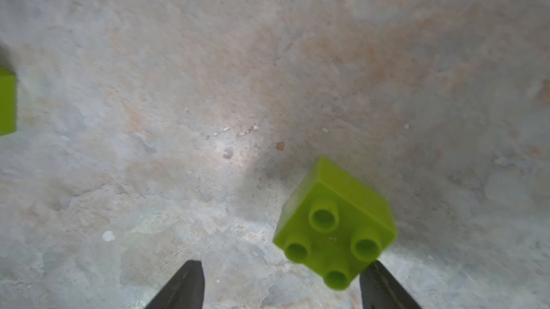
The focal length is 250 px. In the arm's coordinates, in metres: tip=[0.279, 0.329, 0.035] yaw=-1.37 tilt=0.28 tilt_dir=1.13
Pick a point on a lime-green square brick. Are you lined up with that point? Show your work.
Lime-green square brick: at (336, 228)
Going straight down, the gripper lands at: (292, 233)
Gap right in the picture ≈ 0.019 m
Gap up in the picture ≈ 0.023 m
Picture right, in the arm's axes = (cos(yaw), sin(yaw)) = (cos(-1.37), sin(-1.37)) = (0.199, -0.980)
Picture up, in the arm's axes = (-sin(yaw), cos(yaw)) = (0.980, 0.199)
Move = gap right · picture right + gap up · picture up = 0.019 · (0.199, -0.980) + 0.023 · (0.980, 0.199) = (0.026, -0.014) m
Target = tip + move = (0.279, 0.329) + (0.026, -0.014) = (0.305, 0.315) m
Distance to move = √(0.026² + (-0.014)²) = 0.030 m
Lined up (within 0.02 m)? 0.030 ≥ 0.02, so no
